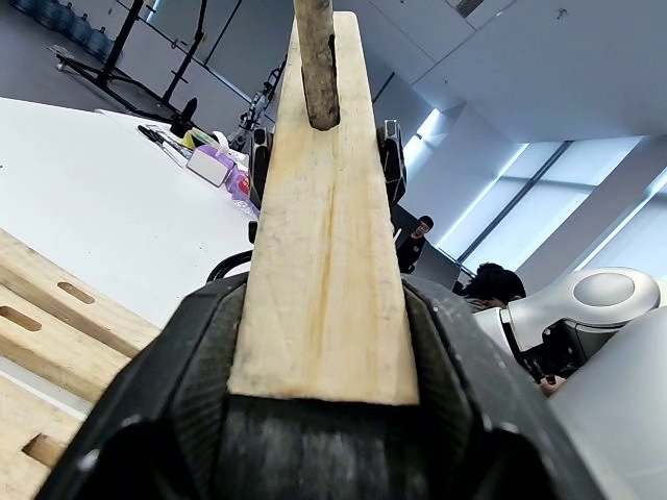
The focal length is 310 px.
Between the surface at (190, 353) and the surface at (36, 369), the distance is 25.0 centimeters.
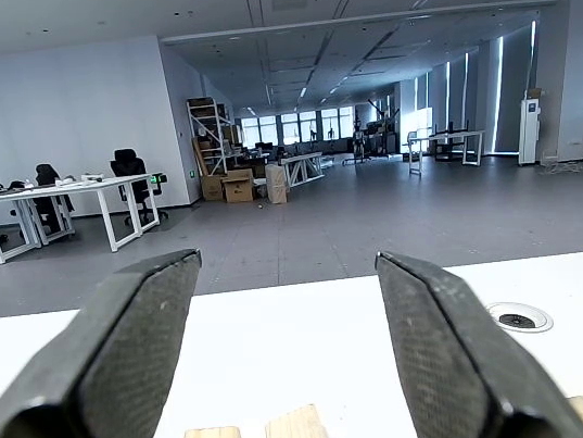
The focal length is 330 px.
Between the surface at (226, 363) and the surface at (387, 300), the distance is 25.8 centimeters.
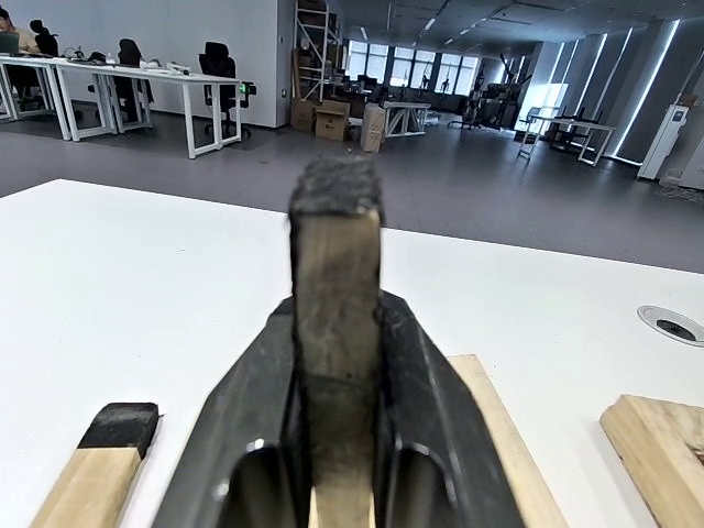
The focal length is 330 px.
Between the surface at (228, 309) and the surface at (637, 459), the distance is 26.1 centimeters.
